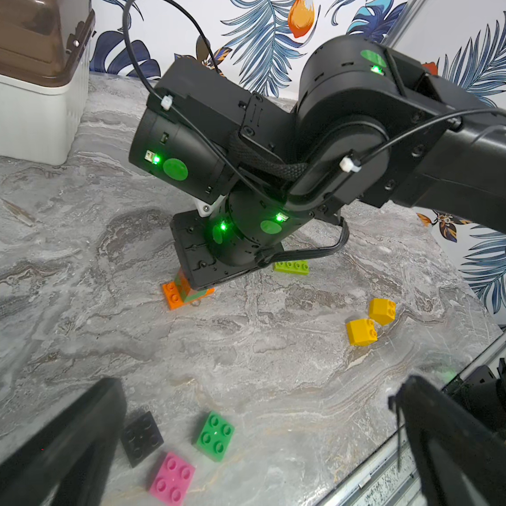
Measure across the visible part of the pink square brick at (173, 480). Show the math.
True size ≈ 3.2 cm
Edges: (157, 473), (188, 487)
Size in the image = √((188 - 157)² + (487 - 473)²) = 34 px
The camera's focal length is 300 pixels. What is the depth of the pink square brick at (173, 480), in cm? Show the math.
Distance = focal length · true size / size in the image = 300 · 3.2 / 34 = 28.2 cm
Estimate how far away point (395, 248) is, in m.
0.661
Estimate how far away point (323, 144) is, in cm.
16.4
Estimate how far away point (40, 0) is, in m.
0.287
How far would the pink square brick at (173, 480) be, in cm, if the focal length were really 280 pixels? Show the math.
Distance = focal length · true size / size in the image = 280 · 3.2 / 34 = 26.4 cm
